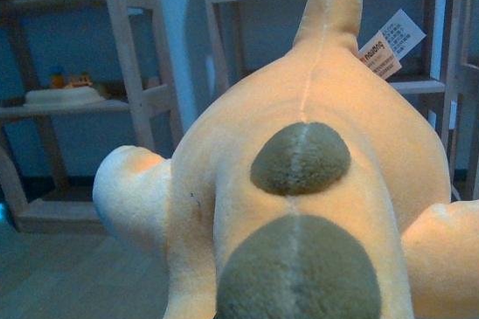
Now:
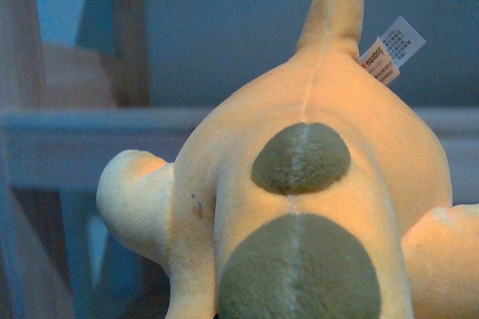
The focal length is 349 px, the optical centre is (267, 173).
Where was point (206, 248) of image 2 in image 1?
moved
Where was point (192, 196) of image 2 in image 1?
moved
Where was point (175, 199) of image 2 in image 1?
moved
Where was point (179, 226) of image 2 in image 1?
moved
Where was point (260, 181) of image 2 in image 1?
moved
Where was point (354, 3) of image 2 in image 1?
moved
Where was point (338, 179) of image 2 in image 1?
moved
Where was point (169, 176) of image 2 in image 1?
moved
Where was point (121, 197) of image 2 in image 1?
moved
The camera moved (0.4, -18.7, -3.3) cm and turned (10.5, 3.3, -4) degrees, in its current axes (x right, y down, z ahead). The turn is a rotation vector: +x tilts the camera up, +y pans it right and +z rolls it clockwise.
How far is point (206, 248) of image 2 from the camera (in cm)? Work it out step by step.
Same point in image 1: it moved, so can't triangulate
Estimated depth ≈ 11.4 cm
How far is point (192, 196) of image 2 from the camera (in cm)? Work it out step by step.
Same point in image 1: it moved, so can't triangulate
Estimated depth ≈ 12.1 cm
